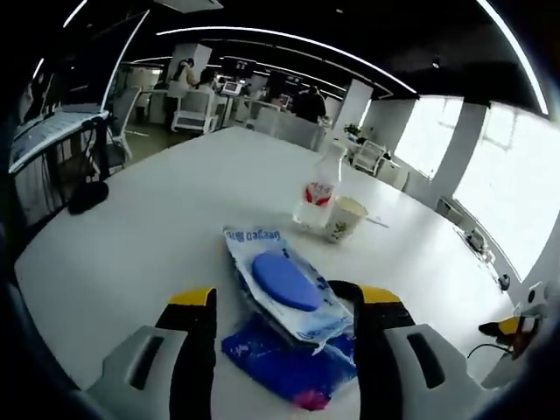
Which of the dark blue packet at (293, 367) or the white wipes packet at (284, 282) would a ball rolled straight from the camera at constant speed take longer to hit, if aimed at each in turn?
The white wipes packet

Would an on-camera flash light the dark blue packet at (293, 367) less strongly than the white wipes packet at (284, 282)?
No

